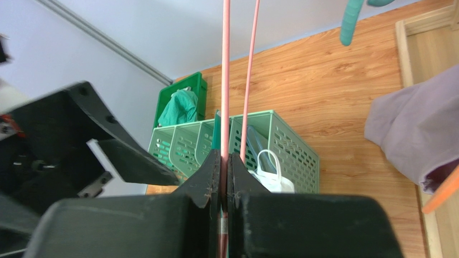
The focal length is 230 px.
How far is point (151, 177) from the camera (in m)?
0.19
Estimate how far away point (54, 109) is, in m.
0.18
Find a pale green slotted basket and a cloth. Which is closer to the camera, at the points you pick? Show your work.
Pale green slotted basket: at (180, 143), depth: about 53.6 cm
Cloth: at (179, 114), depth: about 82.6 cm
Comparison: 53.6 < 82.6
Closer: pale green slotted basket
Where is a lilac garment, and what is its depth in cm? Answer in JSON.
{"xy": [423, 153], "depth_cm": 32.8}
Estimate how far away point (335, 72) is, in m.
0.65
